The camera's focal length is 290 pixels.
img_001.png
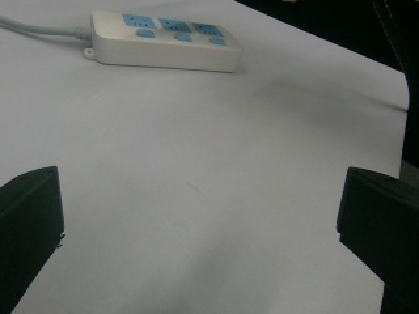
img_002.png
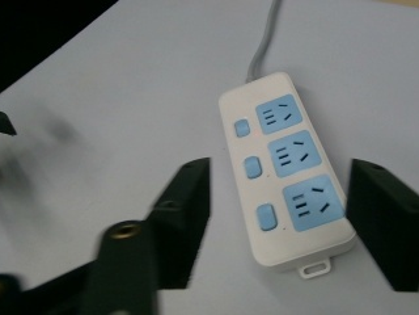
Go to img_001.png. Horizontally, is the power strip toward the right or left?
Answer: left
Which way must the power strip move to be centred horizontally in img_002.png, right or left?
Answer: left
